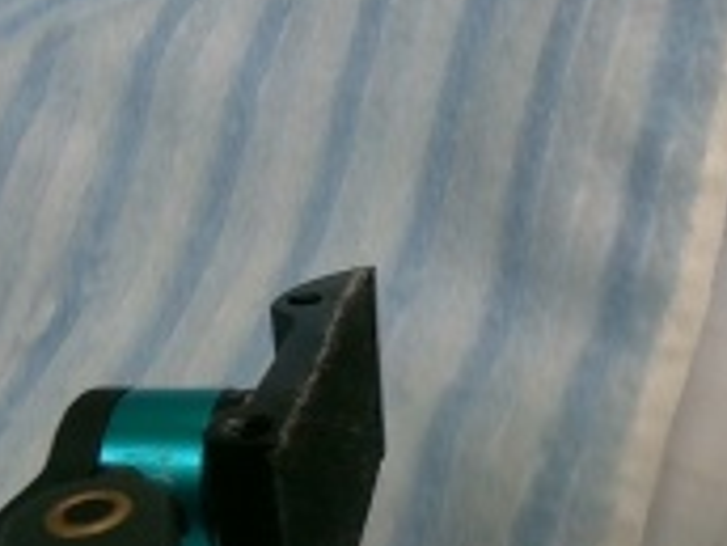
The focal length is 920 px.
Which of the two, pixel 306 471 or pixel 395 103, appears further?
pixel 395 103

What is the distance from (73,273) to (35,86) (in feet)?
0.147

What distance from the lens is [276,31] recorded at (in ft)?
0.599

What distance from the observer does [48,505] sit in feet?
0.226

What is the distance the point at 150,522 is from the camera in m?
0.066

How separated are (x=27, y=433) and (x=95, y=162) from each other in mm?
54

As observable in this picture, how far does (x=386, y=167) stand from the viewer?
0.163m

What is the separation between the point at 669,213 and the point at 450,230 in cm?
3.6

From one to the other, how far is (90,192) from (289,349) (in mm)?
105

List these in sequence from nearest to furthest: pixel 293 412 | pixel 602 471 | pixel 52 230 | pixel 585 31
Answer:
1. pixel 293 412
2. pixel 602 471
3. pixel 585 31
4. pixel 52 230

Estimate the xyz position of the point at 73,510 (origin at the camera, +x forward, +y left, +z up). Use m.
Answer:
(0.069, 0.020, -0.017)

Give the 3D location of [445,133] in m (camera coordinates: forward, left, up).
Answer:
(0.160, -0.015, 0.024)

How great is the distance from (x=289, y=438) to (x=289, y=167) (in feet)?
0.339

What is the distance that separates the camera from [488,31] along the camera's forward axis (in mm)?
162

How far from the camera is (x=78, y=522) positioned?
2.67 inches

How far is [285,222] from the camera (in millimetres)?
165

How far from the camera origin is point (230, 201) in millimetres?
170

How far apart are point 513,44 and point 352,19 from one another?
1.33 inches

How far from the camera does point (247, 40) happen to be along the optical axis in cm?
18.4

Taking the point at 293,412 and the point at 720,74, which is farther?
the point at 720,74

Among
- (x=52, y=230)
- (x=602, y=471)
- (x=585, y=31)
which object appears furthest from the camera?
(x=52, y=230)

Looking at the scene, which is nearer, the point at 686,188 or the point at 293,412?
the point at 293,412

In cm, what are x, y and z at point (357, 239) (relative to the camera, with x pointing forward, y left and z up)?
(15.8, 0.0, 0.6)
